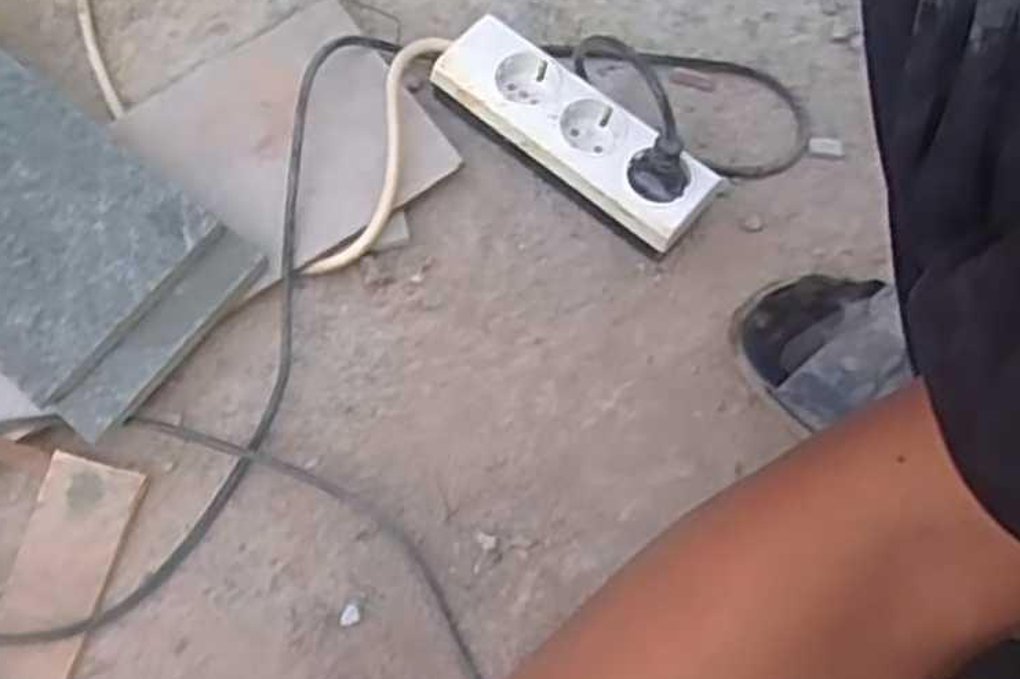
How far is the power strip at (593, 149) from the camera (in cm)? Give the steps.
Edges: (454, 39), (696, 218)
Actual size ≈ 19.2 cm
Apparent size = √((696 - 454)² + (218 - 39)²) = 301 px
Focal length ≈ 990 px
Distance = focal length · actual size / apparent size = 990 · 19.2 / 301 = 63.1 cm
